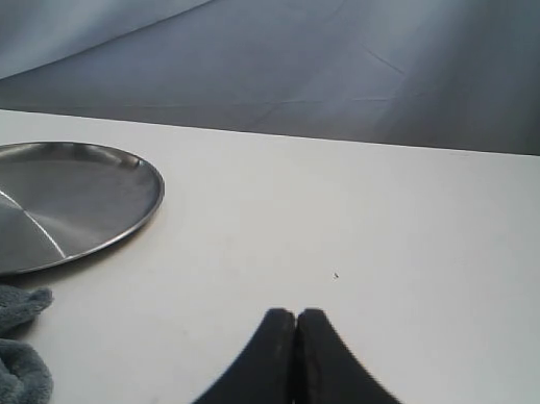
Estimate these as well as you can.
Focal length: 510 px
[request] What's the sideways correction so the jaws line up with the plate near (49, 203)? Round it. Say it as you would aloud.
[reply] Twenty centimetres left.
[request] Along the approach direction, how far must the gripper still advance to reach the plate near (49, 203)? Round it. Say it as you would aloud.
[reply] Thirty-one centimetres.
